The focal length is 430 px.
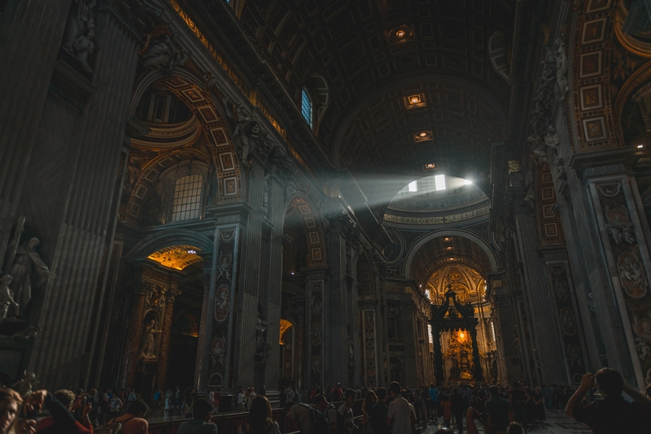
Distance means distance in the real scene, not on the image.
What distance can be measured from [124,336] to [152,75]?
29.8ft

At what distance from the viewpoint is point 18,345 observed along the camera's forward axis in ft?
16.5

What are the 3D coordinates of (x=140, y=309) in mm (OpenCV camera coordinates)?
(-6302, 3144, 14492)

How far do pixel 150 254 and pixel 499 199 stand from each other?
15606mm

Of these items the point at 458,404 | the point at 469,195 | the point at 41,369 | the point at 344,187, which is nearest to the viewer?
the point at 41,369

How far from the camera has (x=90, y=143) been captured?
6.48 metres

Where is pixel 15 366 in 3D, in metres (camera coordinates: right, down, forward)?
(-3.65, 1.75, 5.00)

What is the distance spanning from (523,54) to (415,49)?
7.86 meters

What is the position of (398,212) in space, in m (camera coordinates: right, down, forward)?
(6.64, -0.41, 38.81)

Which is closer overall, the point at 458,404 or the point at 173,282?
the point at 458,404

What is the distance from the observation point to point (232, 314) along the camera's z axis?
1062 cm

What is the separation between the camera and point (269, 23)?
14.1m

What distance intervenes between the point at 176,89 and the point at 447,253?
123 ft

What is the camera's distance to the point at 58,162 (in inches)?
237

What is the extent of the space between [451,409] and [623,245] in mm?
6176

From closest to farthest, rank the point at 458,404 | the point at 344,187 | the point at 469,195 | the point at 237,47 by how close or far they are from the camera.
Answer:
the point at 458,404
the point at 237,47
the point at 344,187
the point at 469,195

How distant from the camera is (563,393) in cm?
1290

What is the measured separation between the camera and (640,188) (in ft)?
27.6

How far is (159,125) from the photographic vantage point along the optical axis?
1455 centimetres

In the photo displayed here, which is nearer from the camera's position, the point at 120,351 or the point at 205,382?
the point at 205,382

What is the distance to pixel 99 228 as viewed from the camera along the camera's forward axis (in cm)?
646

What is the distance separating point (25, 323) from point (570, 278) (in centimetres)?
1441

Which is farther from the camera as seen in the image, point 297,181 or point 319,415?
point 297,181
